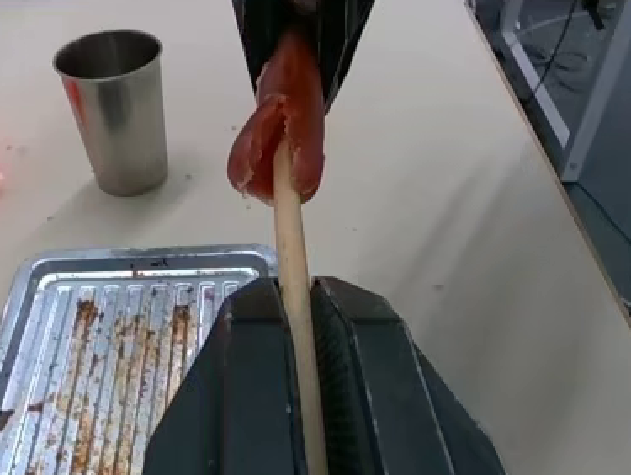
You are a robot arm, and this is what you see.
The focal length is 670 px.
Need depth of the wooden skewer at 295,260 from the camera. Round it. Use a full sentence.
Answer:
The range from the camera to the wooden skewer at 295,260 is 9 cm.
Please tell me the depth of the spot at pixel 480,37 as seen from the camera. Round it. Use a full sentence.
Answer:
The distance from the camera to the spot at pixel 480,37 comes out to 56 cm.
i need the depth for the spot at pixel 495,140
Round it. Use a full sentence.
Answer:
From the lens, the spot at pixel 495,140 is about 44 cm away.
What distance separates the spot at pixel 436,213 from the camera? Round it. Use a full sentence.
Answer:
From where the picture was taken, the spot at pixel 436,213 is about 38 cm away.
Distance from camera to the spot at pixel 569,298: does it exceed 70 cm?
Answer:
No
